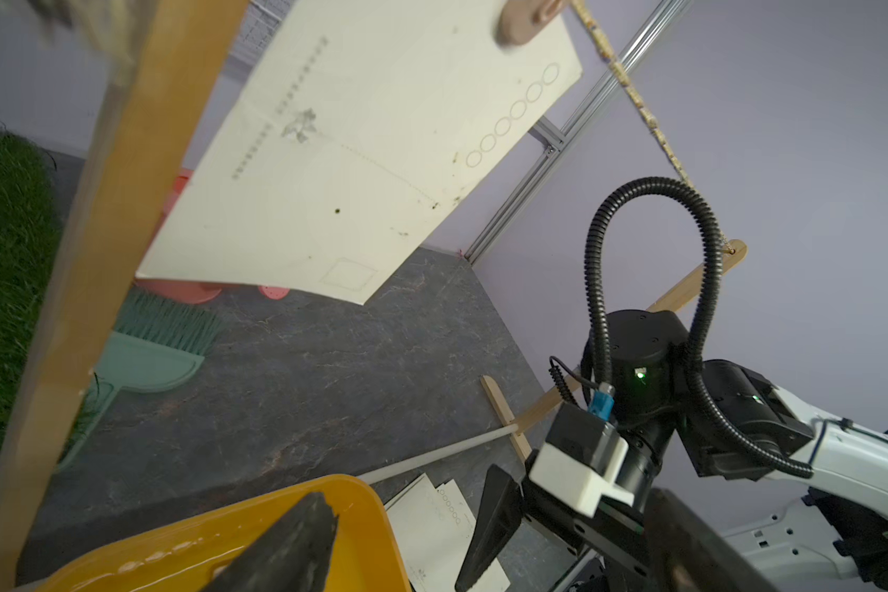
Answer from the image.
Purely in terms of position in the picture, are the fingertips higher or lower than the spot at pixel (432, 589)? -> higher
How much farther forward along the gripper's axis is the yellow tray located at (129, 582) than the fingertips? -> 8.9cm
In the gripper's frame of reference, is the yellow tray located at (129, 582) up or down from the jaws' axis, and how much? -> down 20.2cm
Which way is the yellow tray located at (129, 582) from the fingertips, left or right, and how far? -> left 26.3cm
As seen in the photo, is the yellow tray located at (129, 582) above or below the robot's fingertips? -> below
